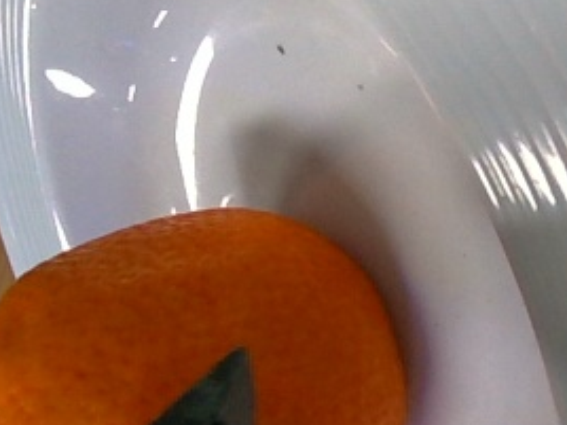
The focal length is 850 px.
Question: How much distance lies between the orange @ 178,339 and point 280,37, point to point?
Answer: 5.7 centimeters

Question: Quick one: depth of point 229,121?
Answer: 18.0 centimeters

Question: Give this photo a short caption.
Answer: An orange in a white dish

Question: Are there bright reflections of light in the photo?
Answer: Yes, there are bright reflections on the shiny white surface.

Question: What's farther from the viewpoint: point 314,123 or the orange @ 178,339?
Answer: point 314,123

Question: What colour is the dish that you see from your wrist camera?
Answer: White

